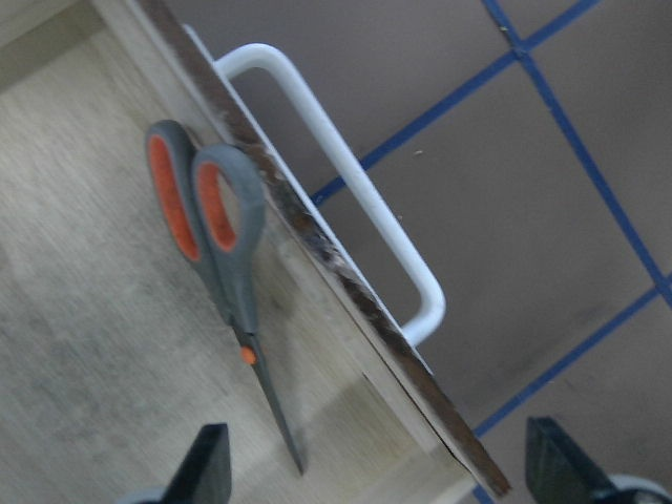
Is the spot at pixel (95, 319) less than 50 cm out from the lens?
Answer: Yes
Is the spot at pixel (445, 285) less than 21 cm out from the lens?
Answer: No
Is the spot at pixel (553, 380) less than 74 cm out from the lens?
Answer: Yes
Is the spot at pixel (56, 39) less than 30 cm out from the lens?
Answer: Yes
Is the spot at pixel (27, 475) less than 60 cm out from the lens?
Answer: Yes
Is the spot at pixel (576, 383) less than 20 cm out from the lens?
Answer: No
